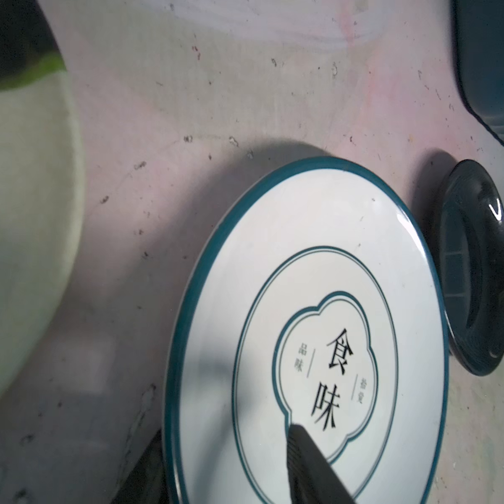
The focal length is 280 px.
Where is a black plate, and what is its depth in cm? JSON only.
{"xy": [471, 247], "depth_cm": 23.0}
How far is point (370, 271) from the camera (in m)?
0.15
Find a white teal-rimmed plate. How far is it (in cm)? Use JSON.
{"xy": [312, 333], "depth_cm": 13.1}
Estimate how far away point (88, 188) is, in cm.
8.7
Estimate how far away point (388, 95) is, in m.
0.19
